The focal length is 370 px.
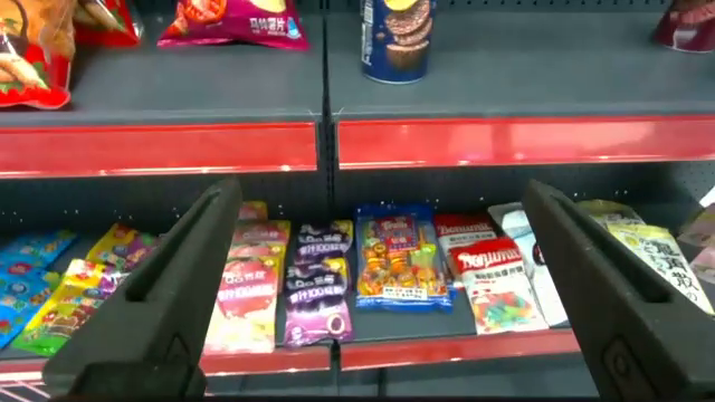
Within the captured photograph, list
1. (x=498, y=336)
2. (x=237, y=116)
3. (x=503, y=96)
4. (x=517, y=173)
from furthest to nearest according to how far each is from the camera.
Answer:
(x=517, y=173)
(x=498, y=336)
(x=503, y=96)
(x=237, y=116)

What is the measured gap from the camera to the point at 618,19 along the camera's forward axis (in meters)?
0.52

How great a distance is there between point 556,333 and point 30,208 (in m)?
1.07

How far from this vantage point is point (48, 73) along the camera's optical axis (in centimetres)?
31.2

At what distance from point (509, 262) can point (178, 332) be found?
65.7 cm

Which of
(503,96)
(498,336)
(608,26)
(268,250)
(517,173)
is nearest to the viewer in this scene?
(503,96)

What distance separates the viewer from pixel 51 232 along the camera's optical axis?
0.78 meters

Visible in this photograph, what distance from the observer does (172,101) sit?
0.32m

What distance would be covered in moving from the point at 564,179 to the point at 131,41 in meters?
0.83

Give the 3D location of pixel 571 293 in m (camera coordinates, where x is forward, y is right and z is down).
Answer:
(0.097, 0.058, 0.023)

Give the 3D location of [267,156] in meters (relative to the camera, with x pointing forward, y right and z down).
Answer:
(0.301, -0.075, -0.042)

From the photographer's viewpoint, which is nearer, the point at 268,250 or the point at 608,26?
the point at 608,26

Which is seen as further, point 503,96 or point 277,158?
point 503,96

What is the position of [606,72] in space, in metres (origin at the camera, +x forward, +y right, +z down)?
(0.386, 0.268, -0.146)

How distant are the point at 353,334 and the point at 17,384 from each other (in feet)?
1.89

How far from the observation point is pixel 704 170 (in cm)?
81.4

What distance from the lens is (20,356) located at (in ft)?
2.02

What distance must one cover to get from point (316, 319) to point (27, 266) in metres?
0.62

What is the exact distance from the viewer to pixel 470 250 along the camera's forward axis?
67.3 centimetres

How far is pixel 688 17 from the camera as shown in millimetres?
418

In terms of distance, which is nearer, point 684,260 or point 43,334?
point 43,334

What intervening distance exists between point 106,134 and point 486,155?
12.58 inches

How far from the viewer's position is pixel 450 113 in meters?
0.30
